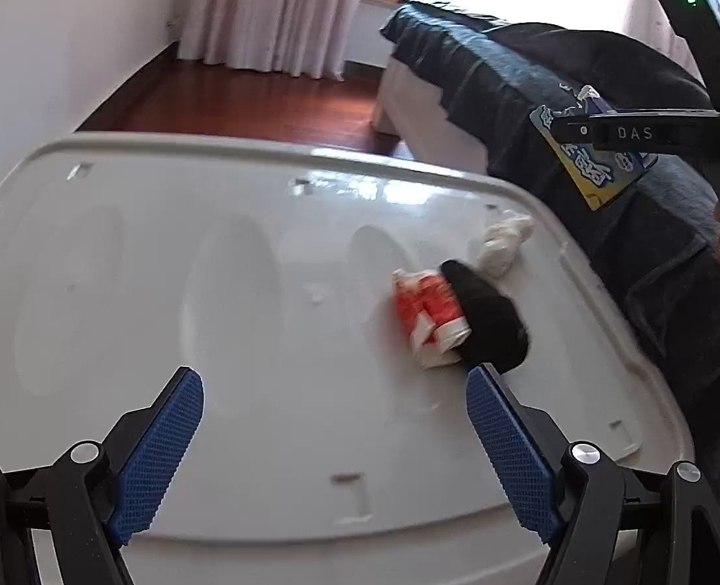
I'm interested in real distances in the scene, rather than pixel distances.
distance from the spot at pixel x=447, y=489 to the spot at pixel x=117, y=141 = 42.9 cm
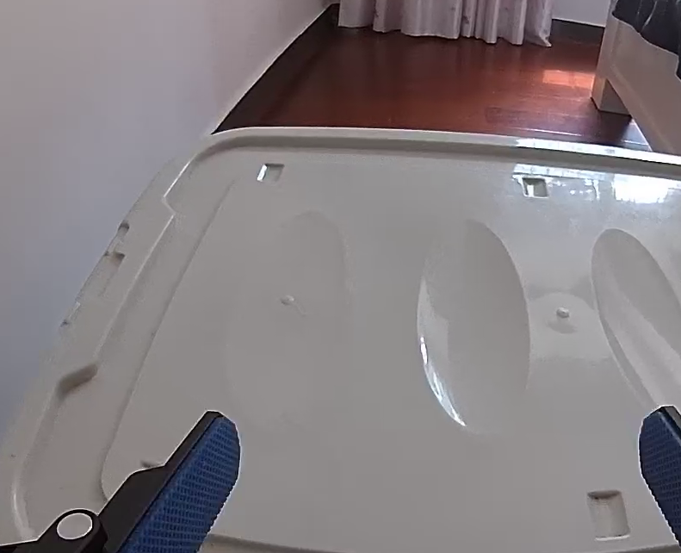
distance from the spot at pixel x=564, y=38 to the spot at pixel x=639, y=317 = 197.8 cm
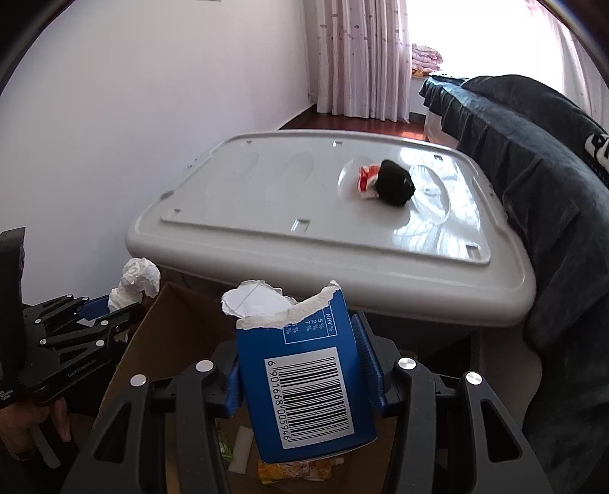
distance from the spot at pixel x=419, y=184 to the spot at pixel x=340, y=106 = 183.8 cm
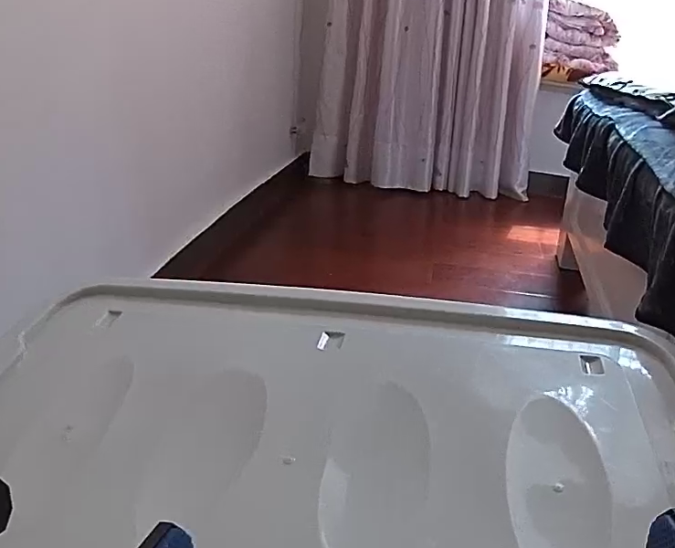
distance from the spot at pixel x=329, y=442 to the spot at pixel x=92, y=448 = 17.1 cm
